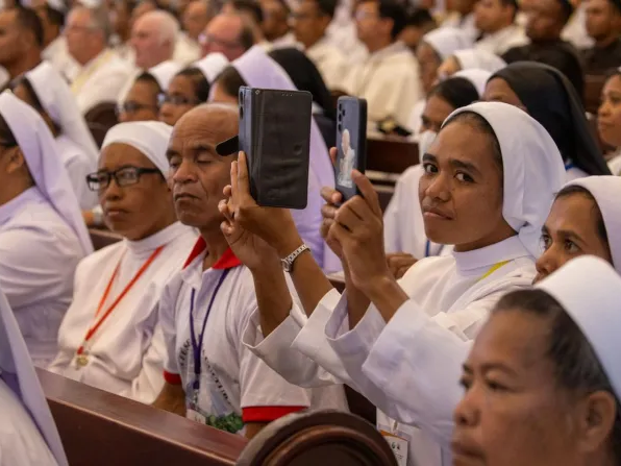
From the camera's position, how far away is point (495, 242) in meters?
5.90

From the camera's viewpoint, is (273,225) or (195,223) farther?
(195,223)

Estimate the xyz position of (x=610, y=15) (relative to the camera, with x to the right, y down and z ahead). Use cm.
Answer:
(275, -200, 1967)

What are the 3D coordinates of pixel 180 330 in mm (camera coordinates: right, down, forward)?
(-439, 331, 7262)

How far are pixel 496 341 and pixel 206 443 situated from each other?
161 cm

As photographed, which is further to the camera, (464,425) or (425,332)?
(425,332)

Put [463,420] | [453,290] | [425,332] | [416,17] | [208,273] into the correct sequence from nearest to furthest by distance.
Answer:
[463,420] → [425,332] → [453,290] → [208,273] → [416,17]

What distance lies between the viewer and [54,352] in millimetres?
9814

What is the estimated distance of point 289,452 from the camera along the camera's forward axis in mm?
4168

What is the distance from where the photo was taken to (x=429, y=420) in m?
4.73

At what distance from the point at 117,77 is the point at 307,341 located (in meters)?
16.1

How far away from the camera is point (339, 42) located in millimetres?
26937

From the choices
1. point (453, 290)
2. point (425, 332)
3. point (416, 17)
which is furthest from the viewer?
point (416, 17)

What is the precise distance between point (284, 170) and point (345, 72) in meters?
18.2

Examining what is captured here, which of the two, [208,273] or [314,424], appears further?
[208,273]

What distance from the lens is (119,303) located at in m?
8.81

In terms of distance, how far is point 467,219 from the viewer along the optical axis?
226 inches

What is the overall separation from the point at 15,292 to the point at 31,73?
4.98 m

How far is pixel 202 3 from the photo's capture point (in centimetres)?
2514

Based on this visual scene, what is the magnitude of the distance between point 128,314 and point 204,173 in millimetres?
1452

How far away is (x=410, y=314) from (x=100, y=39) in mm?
17901

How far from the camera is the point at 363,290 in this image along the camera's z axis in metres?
4.86

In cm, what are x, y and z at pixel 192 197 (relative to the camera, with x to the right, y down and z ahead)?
(-40, -12, 722)
